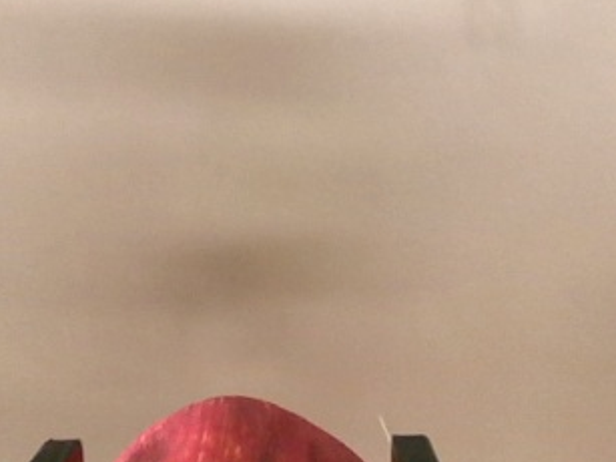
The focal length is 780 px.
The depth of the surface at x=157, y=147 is 31 centimetres.
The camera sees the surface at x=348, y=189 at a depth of 32 centimetres.
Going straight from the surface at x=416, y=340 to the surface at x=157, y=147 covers 14 centimetres.
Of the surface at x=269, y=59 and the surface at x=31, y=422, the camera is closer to the surface at x=269, y=59.
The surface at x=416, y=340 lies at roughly 35 centimetres from the camera.
